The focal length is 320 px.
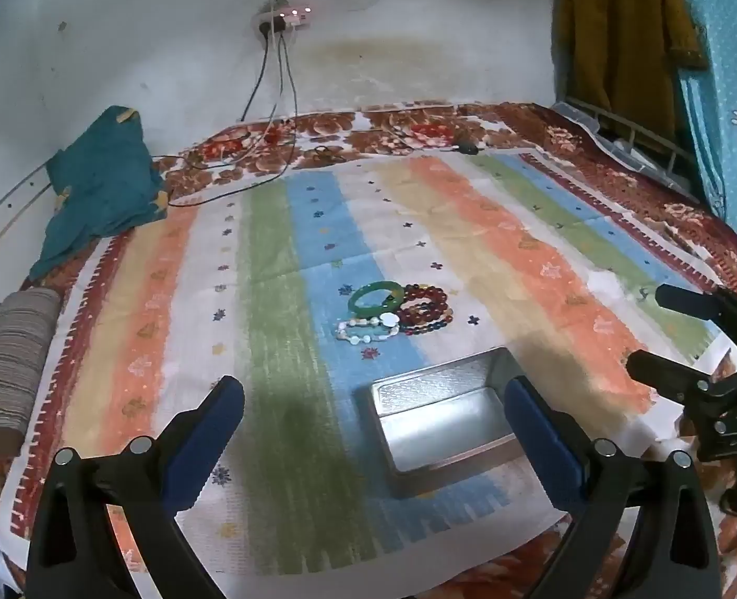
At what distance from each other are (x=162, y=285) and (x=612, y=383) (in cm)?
69.4

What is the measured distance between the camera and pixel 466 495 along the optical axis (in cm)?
23.9

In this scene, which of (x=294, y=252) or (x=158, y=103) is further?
(x=158, y=103)

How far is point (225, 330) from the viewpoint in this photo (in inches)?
15.94

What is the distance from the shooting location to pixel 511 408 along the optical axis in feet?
0.339

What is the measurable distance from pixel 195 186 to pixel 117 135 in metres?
0.411

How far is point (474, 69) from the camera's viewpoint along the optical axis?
3.153 ft

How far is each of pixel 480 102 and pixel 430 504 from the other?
133.4 cm

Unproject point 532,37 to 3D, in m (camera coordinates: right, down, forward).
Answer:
(0.688, -1.097, 0.873)

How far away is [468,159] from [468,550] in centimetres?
89.9

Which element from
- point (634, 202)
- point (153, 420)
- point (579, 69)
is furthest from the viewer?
point (579, 69)

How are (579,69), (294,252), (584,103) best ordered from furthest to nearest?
(584,103)
(579,69)
(294,252)

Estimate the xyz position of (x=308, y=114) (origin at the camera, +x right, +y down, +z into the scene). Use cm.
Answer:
(-20.6, -62.7, 95.1)

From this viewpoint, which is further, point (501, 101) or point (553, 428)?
point (501, 101)

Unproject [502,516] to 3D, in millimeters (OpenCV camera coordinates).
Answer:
(114, 187, 212)

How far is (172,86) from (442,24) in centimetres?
96.9

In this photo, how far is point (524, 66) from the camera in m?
0.965

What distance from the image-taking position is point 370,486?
25.8cm

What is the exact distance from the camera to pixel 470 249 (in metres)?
0.513

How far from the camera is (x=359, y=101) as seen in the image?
0.976 meters

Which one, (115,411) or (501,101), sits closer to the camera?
(115,411)

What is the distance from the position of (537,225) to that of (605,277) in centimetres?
18.0

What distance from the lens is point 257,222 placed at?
0.608 meters
